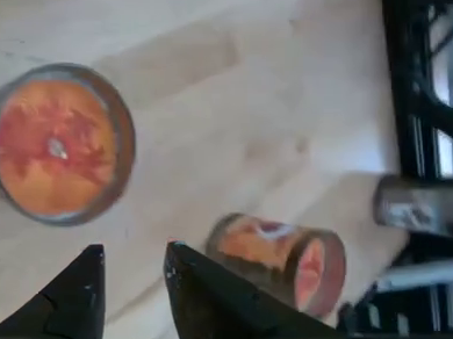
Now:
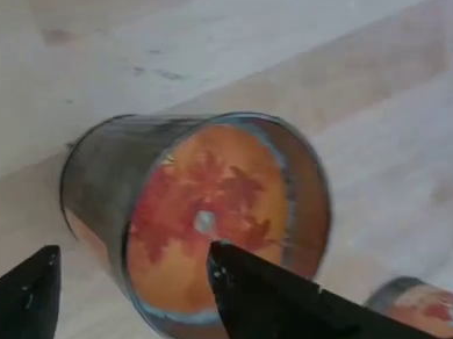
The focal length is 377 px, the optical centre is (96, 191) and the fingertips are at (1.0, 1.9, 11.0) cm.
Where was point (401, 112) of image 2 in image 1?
[211, 92]
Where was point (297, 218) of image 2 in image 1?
[120, 145]
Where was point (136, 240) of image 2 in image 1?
[4, 160]
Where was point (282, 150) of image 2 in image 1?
[104, 97]
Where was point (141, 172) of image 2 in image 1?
out of view
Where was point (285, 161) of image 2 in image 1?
[107, 105]
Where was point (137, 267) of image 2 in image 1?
[8, 179]
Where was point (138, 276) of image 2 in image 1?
[11, 186]
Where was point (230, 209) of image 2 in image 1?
[74, 139]
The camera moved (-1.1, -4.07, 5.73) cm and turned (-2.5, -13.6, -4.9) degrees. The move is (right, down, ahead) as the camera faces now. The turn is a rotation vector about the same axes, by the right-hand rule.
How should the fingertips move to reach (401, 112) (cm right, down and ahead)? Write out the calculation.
Match in image 1: (211, 92)
Lens distortion: small
With the camera's turn undone = (211, 92) rotated by (2.5, 13.6, 4.9) degrees = (331, 77)
Shift in x = 331 − 401 = -70 px
Pixels from centre = 331 − 96 = 235 px
Depth = (focal length × move right − pixels from centre × move ahead) / shift = (377 × (-1.1) − 235 × 5.73) / (-70) = (-414.7 − 1346.55) / (-70) = -1761.25 / (-70) = 25.2 cm
Right of the camera ≈ 20.7 cm
Down from the camera ≈ -5.3 cm
Offset = (right, down, depth) − fingertips = (20.7, -5.3, 25.2) − (1.0, 1.9, 11.0) = (19.7, -7.2, 14.2) cm
Is that point where the fingertips would close? no
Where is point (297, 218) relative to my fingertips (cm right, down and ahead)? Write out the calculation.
Match in image 1: (120, 145)
Lens distortion: small
With the camera's turn undone = (120, 145) rotated by (2.5, 13.6, 4.9) degrees = (218, 132)
Shift in y = 132 − 218 = -86 px
Pixels from centre = 132 − 191 = -59 px
Depth = (focal length × move down − pixels from centre × move ahead) / shift = (377 × (-4.07) − (-59) × 5.73) / (-86) = (-1534.39 − (-338.07)) / (-86) = -1196.32 / (-86) = 13.9 cm
Right of the camera = (x − centre x) × depth / focal length = (297 − 96) × 13.9 / 377 = 7.4 cm
Down from the camera = (y − centre y) × depth / focal length = (218 − 191) × 13.9 / 377 = 1.0 cm
Offset = (right, down, depth) − fingertips = (7.4, 1.0, 13.9) − (1.0, 1.9, 11.0) = (6.4, -0.9, 2.9) cm
Is that point where the fingertips would close? no
